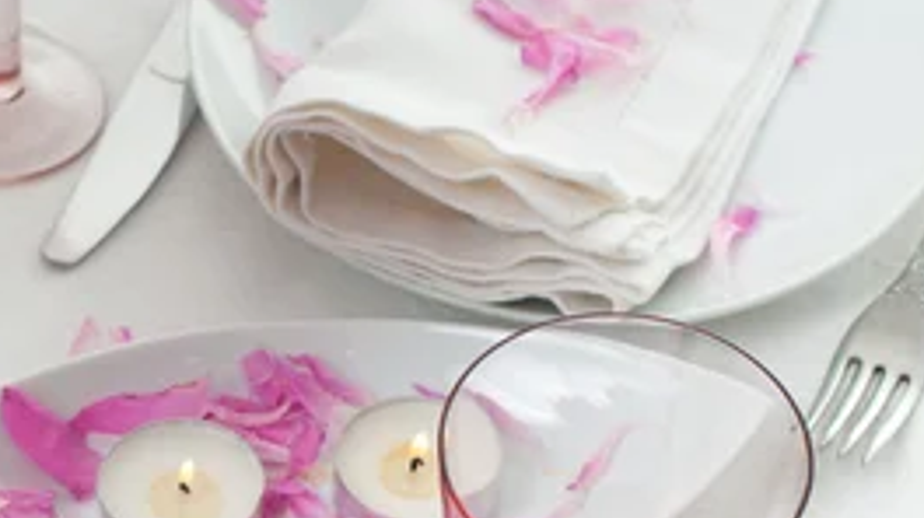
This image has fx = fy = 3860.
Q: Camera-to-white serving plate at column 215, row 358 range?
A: Its depth is about 0.962 m.
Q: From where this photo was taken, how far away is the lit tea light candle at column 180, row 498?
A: About 0.932 m.
